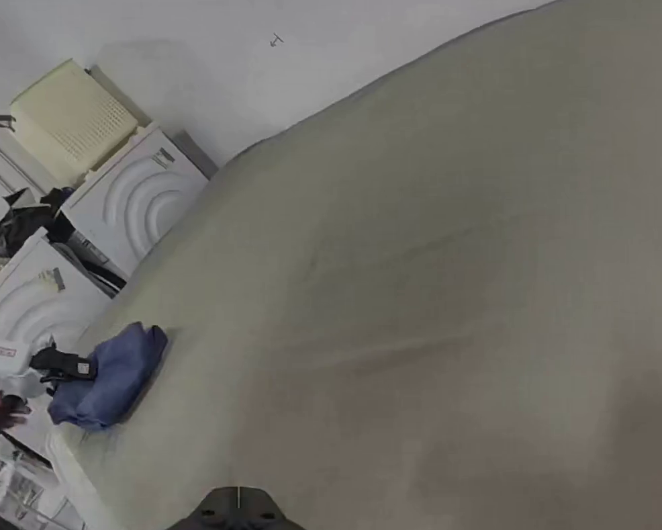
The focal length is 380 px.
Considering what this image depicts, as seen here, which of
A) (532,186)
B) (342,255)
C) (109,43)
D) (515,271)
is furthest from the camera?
(109,43)

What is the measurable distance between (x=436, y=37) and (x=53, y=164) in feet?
4.802

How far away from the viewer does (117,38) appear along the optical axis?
1.227m

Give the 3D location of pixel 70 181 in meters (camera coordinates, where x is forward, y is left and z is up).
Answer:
(1.314, 1.051, 0.391)

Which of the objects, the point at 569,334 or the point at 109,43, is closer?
the point at 569,334

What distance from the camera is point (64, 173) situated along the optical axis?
1279 mm

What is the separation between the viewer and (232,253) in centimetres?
60.4

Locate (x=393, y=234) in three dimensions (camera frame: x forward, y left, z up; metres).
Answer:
(0.363, -0.059, 0.029)

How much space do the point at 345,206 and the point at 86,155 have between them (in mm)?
1273

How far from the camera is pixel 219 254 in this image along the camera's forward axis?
2.120ft

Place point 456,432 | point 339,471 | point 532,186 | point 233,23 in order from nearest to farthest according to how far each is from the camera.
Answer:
point 456,432 → point 339,471 → point 532,186 → point 233,23

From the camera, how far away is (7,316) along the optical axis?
2.707ft

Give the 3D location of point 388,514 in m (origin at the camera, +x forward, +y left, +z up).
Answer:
(0.165, -0.035, -0.123)

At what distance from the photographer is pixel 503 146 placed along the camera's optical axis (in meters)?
0.363

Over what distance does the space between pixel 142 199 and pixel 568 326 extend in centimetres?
135.8

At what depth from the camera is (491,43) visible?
0.680 metres

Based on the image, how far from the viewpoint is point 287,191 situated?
680 mm

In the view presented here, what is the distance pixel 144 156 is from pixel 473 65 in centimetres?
116.9

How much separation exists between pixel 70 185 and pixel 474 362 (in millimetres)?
1663

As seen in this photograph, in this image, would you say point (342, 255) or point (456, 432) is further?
point (342, 255)

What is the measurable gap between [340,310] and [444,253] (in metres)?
0.098

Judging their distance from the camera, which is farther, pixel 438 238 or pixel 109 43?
pixel 109 43

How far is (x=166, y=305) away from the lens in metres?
0.628
